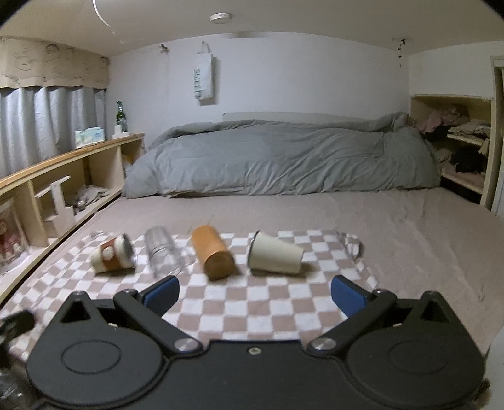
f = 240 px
Prompt: Would the wooden cylinder be narrow enough for fingers opened to 13 cm? Reply YES or NO.
Response: YES

Prompt: Relative to the wooden cylinder at column 214, row 255, where is the checkered cloth at column 244, row 306 along the camera's left/right, up/down and forward/back axes? Answer in cm. Count right and up and forward as positive.
Response: 6.0, -8.4, -4.9

